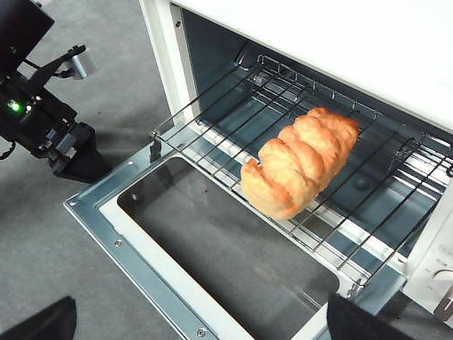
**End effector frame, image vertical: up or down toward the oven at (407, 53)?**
In this camera frame, the fingers aim at the oven at (407, 53) once they move up.

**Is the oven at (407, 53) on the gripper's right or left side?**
Relative to the end effector, the oven at (407, 53) falls on the right.

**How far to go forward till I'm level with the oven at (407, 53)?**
Ignoring sideways offset, the oven at (407, 53) is ahead of the fingertips along the tool axis by 6 inches.

